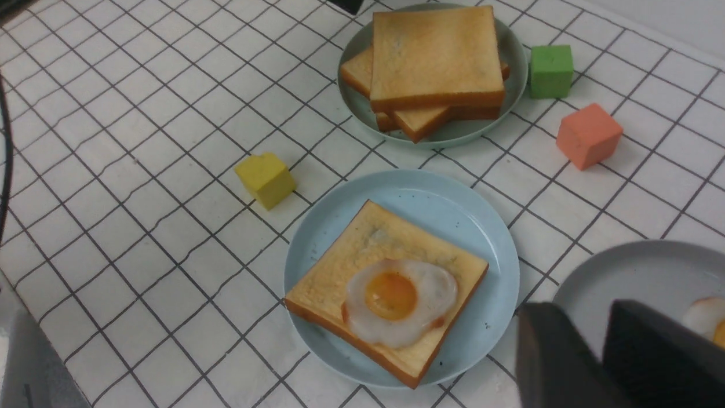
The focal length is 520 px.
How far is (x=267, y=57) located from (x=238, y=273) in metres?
0.27

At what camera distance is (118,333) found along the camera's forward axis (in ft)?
1.43

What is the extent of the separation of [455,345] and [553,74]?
265mm

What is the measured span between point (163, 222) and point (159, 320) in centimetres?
9.7

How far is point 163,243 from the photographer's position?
1.570ft

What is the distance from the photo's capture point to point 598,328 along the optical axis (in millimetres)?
387

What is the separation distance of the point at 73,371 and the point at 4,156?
27.3cm

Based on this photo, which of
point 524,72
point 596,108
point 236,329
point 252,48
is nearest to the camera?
point 236,329

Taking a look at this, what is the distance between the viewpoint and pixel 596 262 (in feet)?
1.31

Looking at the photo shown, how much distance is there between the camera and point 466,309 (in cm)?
40.8

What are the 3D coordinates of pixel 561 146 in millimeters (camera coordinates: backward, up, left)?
(-474, 51, -179)

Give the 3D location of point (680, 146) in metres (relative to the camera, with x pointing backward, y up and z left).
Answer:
(-0.462, 0.050, -0.280)

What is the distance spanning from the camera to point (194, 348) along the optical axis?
1.381 feet

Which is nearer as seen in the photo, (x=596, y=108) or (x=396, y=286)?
(x=396, y=286)

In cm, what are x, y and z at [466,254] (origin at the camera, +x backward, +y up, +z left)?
(-41.4, -4.0, -8.2)

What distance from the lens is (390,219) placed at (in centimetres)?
43.8

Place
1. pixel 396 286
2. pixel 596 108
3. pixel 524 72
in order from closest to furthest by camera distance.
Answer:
pixel 396 286
pixel 596 108
pixel 524 72

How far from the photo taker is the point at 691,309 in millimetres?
380

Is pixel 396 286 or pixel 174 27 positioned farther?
pixel 174 27

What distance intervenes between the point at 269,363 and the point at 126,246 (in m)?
0.18

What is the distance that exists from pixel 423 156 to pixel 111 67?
0.39 metres

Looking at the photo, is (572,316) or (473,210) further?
(473,210)

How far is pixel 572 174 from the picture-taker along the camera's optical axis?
46.1cm
